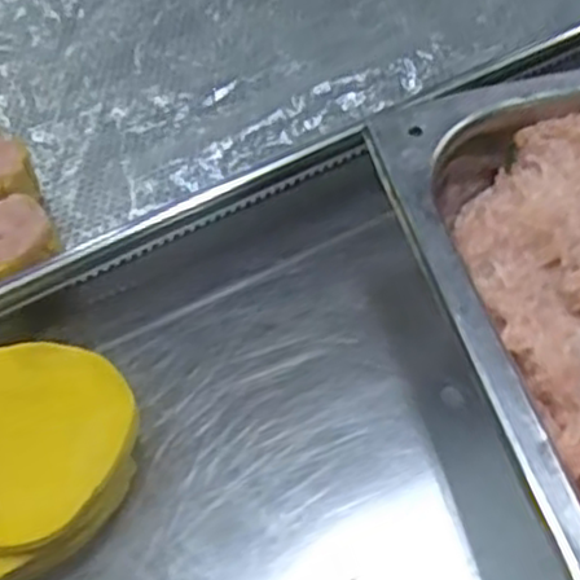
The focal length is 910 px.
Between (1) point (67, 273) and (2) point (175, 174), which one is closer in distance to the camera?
(1) point (67, 273)

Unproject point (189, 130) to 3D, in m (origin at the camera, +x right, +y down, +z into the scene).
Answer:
(-0.051, -0.081, 0.460)

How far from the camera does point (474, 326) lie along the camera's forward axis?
0.280 m

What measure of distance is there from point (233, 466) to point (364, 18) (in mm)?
277

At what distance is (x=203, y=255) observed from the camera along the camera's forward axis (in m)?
0.413

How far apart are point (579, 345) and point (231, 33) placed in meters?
0.296

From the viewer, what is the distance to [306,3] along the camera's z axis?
52.1 centimetres

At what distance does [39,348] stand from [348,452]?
121mm

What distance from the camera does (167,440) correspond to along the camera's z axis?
1.133 ft

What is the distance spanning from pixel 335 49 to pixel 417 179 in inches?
7.19

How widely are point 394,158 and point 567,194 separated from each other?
0.064m

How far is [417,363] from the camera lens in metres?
0.360

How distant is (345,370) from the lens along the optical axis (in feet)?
1.183

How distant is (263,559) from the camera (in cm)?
31.3

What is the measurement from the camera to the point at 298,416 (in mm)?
348

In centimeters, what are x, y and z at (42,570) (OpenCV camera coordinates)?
(-8.2, 9.3, 30.7)

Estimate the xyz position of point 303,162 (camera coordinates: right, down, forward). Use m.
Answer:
(0.006, -0.057, 0.404)

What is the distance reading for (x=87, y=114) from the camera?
0.476 meters

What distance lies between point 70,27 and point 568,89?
312 mm
